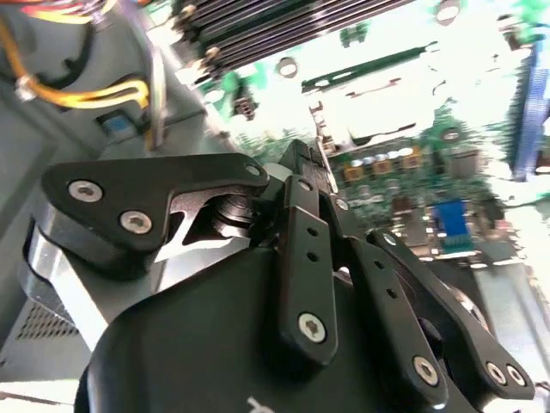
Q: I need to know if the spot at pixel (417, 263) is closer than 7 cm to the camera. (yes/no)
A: no
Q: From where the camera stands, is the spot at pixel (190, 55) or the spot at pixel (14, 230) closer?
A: spot at pixel (190, 55)
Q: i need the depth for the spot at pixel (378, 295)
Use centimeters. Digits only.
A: 8.5
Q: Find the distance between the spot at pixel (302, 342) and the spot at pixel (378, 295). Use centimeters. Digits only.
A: 3.2
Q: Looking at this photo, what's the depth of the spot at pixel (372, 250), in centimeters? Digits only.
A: 10.5
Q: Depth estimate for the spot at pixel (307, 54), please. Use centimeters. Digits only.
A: 16.8
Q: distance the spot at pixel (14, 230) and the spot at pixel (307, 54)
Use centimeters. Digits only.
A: 18.2
